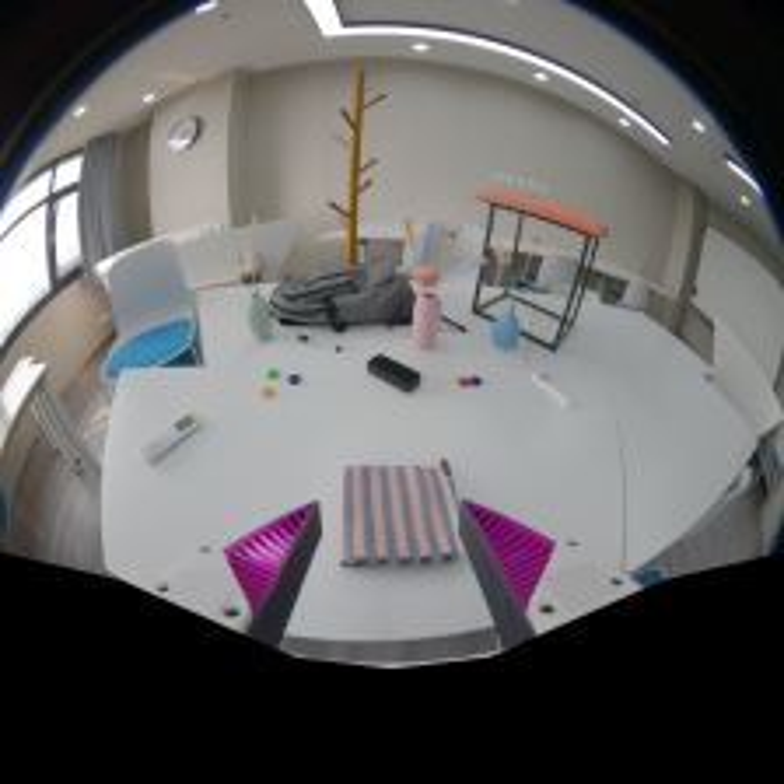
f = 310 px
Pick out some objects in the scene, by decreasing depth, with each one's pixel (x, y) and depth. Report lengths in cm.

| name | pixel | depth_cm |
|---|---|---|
| blue and white chair | [635, 295] | 237.1 |
| blue and white chair | [554, 271] | 224.7 |
| blue and white chair | [148, 295] | 96.6 |
| gray backpack | [369, 292] | 88.8 |
| blue vase | [505, 330] | 86.3 |
| green vase | [260, 323] | 81.1 |
| pink vase | [428, 309] | 78.4 |
| black case | [386, 369] | 71.8 |
| white remote control | [187, 425] | 54.8 |
| striped folded cloth | [390, 512] | 45.1 |

